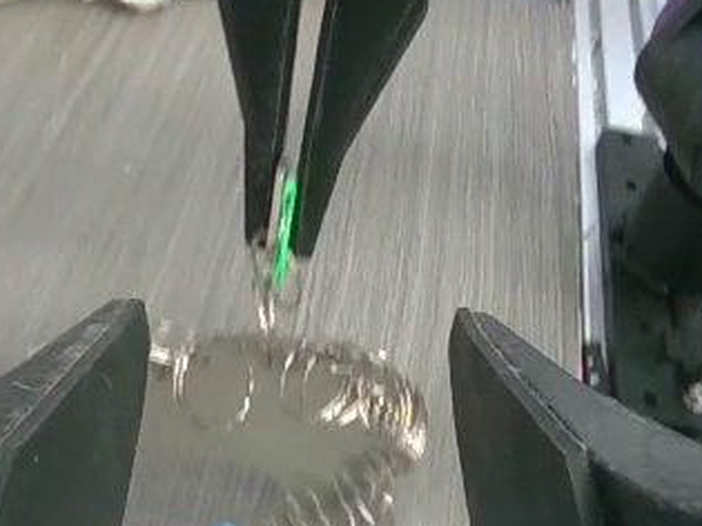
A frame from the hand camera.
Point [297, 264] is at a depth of 43 cm.
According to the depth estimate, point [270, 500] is 35 cm from the camera.
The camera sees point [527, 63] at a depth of 57 cm.
